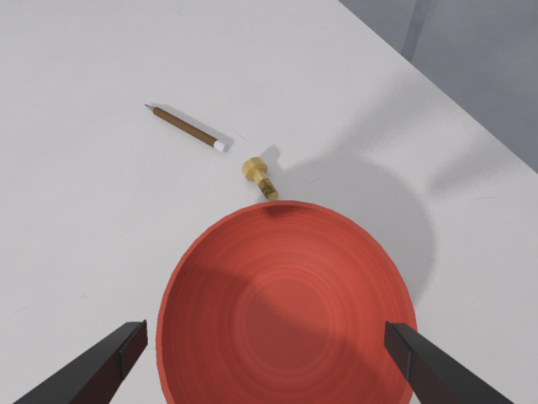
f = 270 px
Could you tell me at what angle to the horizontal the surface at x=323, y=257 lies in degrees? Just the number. 48
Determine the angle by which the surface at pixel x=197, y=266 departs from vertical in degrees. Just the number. 19
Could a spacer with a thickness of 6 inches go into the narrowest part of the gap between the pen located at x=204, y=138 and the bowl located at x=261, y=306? No
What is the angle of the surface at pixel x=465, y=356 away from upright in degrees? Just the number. 90
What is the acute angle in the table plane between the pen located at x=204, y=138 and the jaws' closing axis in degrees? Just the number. 37
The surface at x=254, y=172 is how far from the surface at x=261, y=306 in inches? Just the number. 4
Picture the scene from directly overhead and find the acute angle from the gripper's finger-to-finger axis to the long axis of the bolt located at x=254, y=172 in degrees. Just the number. 60
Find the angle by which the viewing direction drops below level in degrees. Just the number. 61
